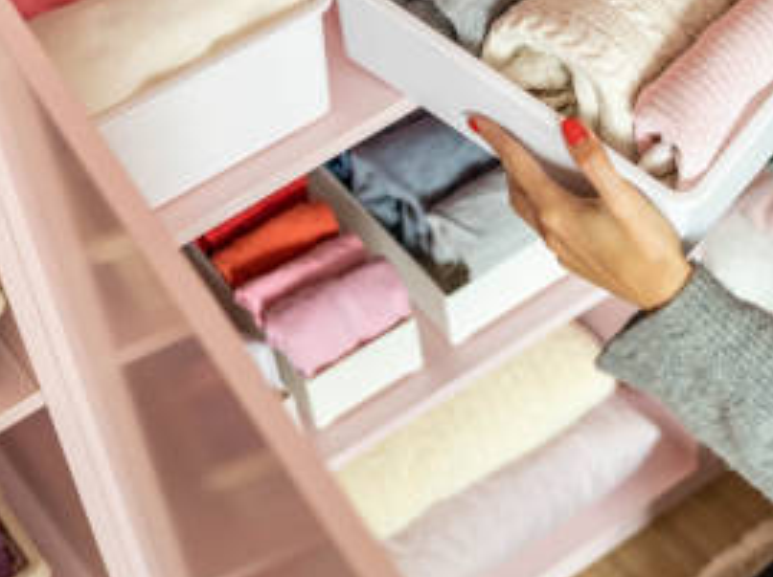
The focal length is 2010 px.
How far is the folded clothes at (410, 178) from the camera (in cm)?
168.1
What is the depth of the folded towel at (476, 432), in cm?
198.9
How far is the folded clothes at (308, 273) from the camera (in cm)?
161.8
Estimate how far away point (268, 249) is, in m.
1.643
